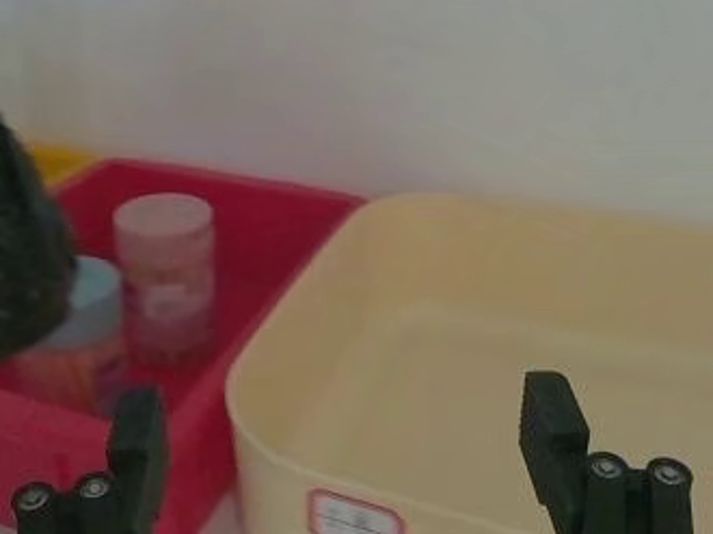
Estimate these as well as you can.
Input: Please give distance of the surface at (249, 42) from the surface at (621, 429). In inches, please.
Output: They're about 11.5 in apart.
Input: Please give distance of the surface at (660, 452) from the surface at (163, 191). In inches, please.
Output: They're about 12.2 in apart.
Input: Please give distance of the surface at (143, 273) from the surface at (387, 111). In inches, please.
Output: They're about 6.6 in apart.
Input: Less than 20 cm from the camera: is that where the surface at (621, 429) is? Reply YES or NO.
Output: NO.
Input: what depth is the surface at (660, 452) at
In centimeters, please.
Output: 40.4 cm.
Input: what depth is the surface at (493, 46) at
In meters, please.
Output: That's 0.451 m.
